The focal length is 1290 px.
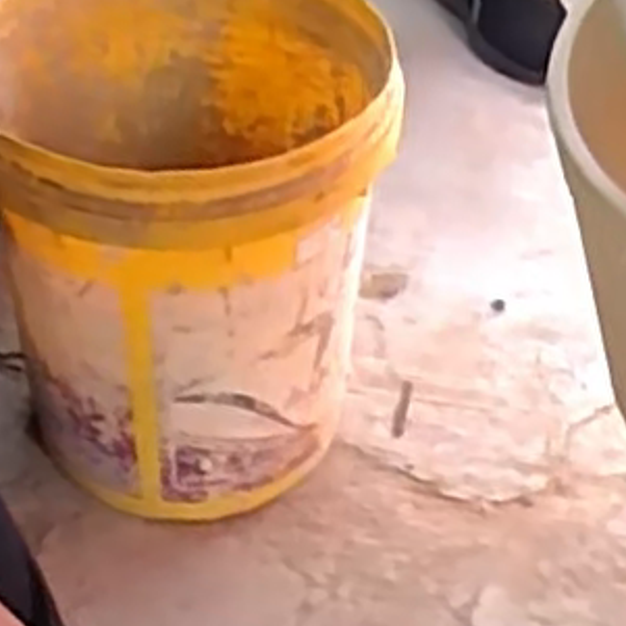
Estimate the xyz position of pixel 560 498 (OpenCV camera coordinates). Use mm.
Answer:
(198, 148, 1083)

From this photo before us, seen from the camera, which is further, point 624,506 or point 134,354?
point 624,506

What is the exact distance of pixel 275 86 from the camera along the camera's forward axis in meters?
1.061

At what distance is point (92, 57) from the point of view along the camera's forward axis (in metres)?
1.060

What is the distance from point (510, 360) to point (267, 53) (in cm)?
36.0

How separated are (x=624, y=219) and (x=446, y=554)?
72.9 centimetres

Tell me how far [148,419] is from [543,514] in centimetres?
33.6

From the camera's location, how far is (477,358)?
1.190 m

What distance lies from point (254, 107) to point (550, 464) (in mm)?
385

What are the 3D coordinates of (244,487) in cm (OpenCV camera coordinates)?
(-5.5, 13.8, 103.9)

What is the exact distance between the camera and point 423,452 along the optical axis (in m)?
1.104

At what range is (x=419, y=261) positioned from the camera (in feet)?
4.219

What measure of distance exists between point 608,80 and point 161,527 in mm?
766

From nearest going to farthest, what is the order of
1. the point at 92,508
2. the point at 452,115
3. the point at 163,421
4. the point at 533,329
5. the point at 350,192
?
the point at 350,192 < the point at 163,421 < the point at 92,508 < the point at 533,329 < the point at 452,115

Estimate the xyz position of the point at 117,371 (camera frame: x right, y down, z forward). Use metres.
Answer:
(-0.139, 0.042, 0.918)

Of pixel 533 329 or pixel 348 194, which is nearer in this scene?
pixel 348 194

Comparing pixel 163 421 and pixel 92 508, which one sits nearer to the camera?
pixel 163 421

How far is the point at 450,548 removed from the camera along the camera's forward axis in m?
1.043

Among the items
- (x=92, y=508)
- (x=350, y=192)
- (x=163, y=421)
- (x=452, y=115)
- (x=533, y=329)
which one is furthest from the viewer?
(x=452, y=115)

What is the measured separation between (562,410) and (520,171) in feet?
1.043

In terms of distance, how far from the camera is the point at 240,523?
105.0 centimetres

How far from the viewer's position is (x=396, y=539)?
1.047 metres

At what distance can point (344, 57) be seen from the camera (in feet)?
3.234
